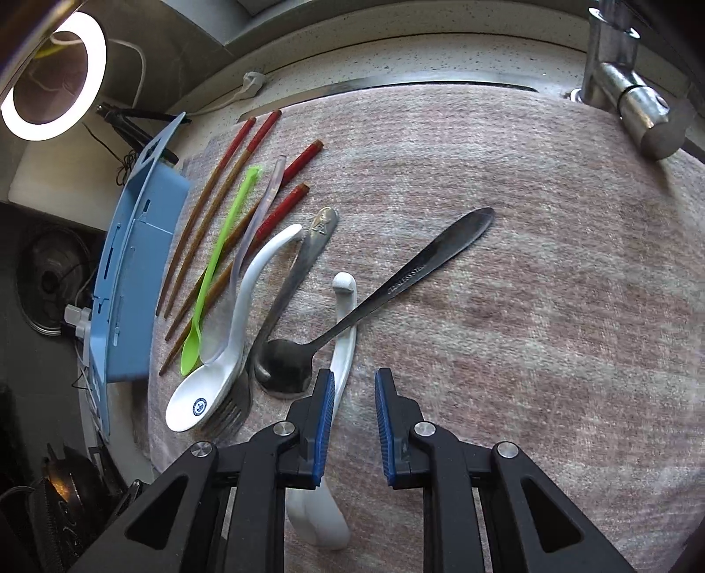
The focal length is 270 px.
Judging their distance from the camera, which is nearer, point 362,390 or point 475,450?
point 475,450

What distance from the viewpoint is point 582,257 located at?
0.090 metres

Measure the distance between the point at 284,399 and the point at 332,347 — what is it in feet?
0.150

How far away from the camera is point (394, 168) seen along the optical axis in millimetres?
139

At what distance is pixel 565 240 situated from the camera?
0.095 metres

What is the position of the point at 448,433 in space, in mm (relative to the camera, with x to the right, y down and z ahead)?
(31, 42, 79)

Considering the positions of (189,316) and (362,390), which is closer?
(362,390)

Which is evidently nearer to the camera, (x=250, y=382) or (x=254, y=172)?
(x=250, y=382)

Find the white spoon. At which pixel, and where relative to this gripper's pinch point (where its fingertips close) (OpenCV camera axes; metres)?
[344, 339], offset (-0.006, -0.020, 0.006)

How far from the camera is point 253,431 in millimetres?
158

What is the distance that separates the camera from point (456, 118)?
0.126 m

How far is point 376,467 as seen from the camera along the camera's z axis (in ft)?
0.391

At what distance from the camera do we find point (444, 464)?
6.6cm

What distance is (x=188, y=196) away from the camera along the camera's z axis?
0.789 ft

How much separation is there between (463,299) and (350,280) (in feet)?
0.178

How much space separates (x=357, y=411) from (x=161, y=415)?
228 millimetres

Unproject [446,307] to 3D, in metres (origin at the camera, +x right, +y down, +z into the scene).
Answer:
(0.041, 0.001, 0.118)

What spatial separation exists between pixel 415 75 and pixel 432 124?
118 millimetres
